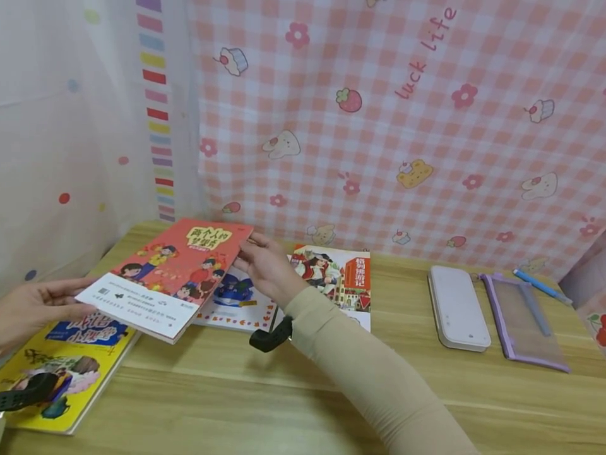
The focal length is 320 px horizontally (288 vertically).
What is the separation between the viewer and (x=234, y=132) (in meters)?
0.557

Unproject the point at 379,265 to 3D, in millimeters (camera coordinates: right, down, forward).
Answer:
(178, 98, 718)

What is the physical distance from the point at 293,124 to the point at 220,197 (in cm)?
22.5

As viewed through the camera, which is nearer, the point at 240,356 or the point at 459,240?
the point at 240,356

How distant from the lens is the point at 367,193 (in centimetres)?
63.6

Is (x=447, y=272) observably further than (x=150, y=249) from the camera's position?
Yes

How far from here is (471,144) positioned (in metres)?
0.532

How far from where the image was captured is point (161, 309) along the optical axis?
47.9 centimetres

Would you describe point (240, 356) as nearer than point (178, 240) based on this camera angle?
Yes

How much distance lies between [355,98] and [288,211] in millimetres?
297

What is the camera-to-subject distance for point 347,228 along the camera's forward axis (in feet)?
2.335

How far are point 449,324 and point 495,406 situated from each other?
150 millimetres

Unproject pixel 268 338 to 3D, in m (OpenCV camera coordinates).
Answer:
(-0.047, 0.171, 0.446)

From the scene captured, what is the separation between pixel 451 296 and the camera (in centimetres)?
60.5

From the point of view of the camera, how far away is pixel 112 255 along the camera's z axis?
2.246 feet

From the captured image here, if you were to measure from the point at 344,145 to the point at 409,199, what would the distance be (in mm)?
182

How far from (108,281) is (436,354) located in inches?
21.85

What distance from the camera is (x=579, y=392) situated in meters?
0.489

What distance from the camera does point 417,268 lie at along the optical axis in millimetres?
719

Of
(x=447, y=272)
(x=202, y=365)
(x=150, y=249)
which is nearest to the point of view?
(x=202, y=365)

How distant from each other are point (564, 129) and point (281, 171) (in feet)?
1.681

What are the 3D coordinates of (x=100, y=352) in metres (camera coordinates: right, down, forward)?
(-0.293, 0.203, 0.497)

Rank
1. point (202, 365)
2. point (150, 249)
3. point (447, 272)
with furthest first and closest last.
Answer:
point (447, 272), point (150, 249), point (202, 365)
